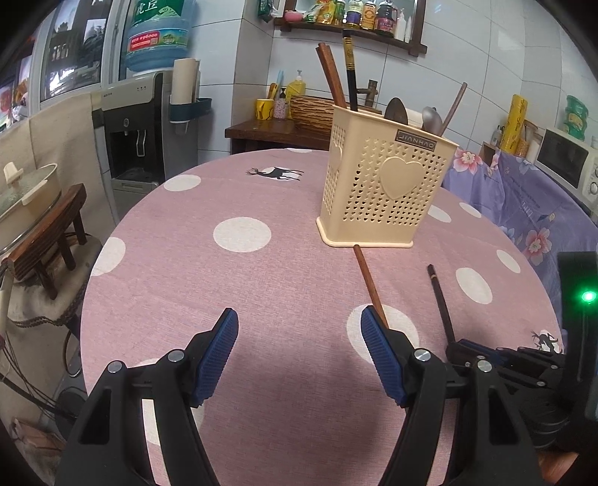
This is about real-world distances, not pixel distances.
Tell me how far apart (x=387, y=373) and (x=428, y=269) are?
223mm

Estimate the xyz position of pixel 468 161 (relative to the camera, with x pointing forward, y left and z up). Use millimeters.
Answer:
(640, -635, 337)

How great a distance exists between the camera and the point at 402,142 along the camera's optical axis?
0.619 ft

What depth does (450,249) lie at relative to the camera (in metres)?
0.303

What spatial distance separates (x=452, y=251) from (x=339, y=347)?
0.253m

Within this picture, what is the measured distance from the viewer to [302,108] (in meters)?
0.728

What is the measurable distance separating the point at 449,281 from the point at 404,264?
0.222ft

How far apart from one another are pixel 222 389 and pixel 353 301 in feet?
0.455

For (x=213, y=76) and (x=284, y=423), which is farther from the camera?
(x=213, y=76)

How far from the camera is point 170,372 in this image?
62 millimetres

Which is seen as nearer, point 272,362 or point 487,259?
point 272,362

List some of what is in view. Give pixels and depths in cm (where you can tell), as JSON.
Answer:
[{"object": "cream perforated utensil holder", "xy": [385, 194], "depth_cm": 23.1}, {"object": "basket", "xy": [373, 177], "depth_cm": 21.4}, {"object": "pink polka-dot table", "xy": [243, 284], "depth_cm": 20.8}, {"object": "pot", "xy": [25, 215]}, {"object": "brown chopstick", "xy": [370, 284], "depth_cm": 22.3}, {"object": "water dispenser", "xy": [138, 123]}]

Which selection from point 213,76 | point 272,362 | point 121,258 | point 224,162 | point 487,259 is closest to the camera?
point 272,362

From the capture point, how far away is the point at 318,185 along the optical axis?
39.9 centimetres

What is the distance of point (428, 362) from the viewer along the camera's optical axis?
6.7 cm

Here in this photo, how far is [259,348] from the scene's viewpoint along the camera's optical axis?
162 mm

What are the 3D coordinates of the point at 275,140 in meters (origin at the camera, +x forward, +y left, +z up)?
(0.752, 0.086, 0.395)

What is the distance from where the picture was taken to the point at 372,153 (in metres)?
0.197
